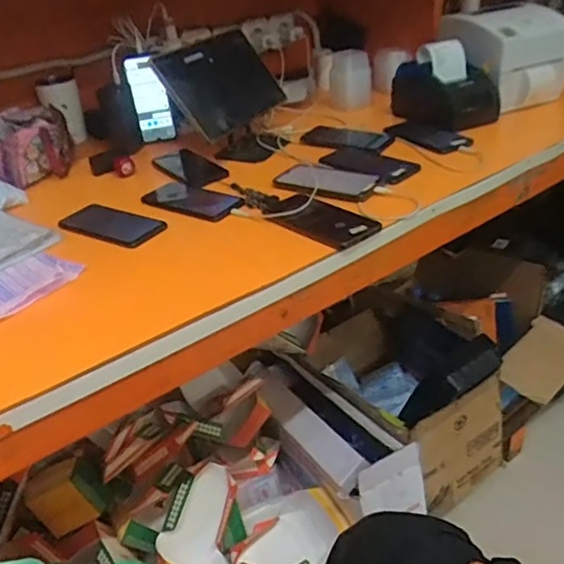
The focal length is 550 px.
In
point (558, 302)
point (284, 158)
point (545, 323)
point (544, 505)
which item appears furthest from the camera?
point (558, 302)

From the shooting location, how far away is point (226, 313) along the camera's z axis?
25.02 inches

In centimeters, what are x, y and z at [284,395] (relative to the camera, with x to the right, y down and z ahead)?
(0.4, 23.3, 114.1)

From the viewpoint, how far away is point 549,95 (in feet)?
3.593

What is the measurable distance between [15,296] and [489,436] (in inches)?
35.68

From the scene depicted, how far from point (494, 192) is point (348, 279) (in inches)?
11.47

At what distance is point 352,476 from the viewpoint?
0.896m

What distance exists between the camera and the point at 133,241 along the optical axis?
81.0 cm

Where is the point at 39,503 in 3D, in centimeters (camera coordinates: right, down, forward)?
(-40.6, 37.1, 92.8)

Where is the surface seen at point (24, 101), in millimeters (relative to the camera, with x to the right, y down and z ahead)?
(-515, -361, 1109)

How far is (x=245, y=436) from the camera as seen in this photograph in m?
1.109

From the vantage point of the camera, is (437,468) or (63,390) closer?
(63,390)

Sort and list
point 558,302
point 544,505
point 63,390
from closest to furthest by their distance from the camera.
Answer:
point 63,390, point 544,505, point 558,302

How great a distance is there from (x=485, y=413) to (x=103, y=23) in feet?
3.828

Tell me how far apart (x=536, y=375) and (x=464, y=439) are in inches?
8.20

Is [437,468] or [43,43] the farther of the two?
[43,43]

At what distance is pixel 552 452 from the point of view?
1.405 meters

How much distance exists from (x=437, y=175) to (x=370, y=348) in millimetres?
583

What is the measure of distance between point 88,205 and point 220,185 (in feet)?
0.708

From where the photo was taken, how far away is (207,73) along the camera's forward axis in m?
1.010

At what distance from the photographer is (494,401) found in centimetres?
108.4

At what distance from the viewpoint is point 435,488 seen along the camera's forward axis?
1077mm

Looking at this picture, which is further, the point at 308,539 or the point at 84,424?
the point at 308,539
